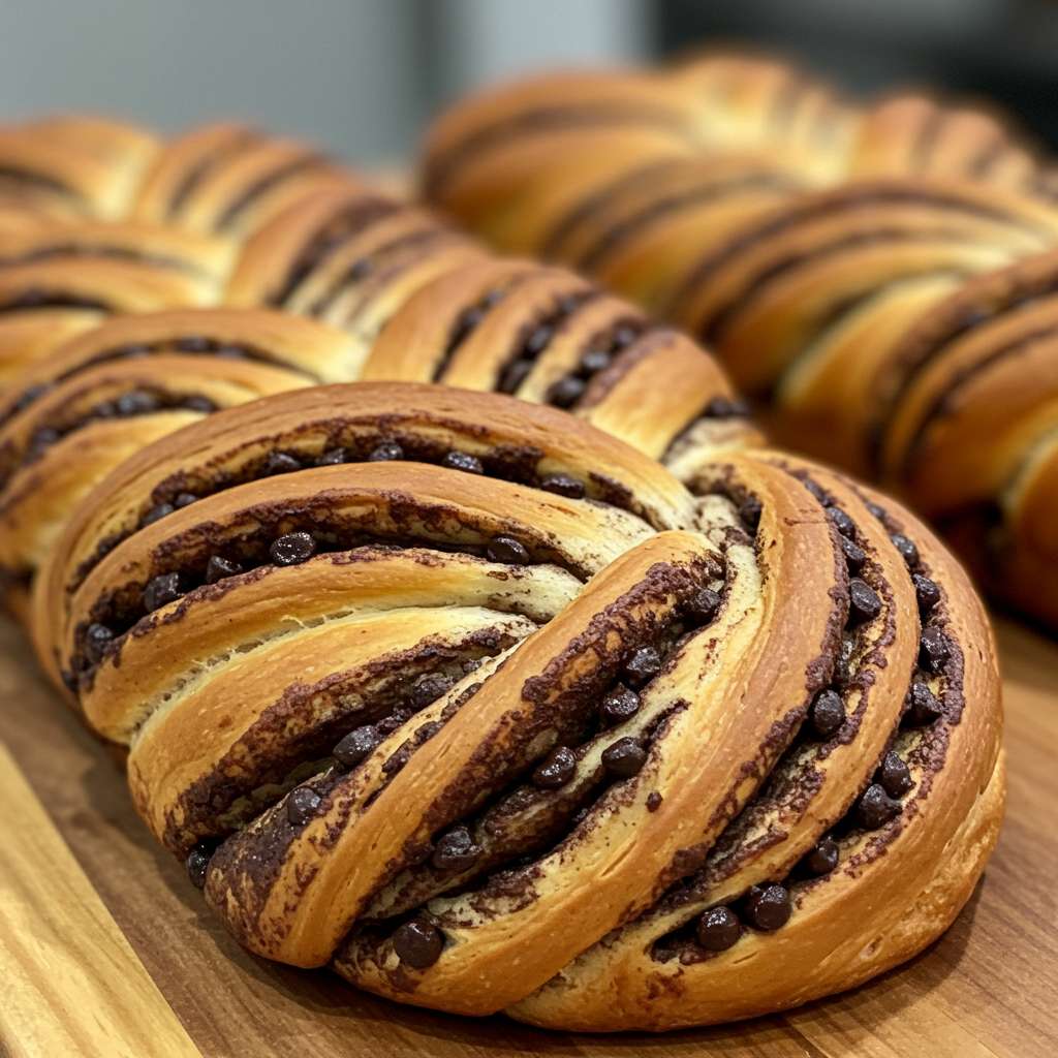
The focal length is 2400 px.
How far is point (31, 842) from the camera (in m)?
0.37
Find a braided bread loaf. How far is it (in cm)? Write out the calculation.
Pixel: (536, 702)
Edge pixels: (48, 590), (996, 812)
Size in pixels = sqrt((996 - 48)**2 + (812 - 590)**2) = 974 px
Real size ~ 13.5 cm
Distance from the camera = focal length * real size / size in pixels = 2400 * 13.5 / 974 = 33.3 cm
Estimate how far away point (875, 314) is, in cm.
46.2
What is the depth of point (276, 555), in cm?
34.1
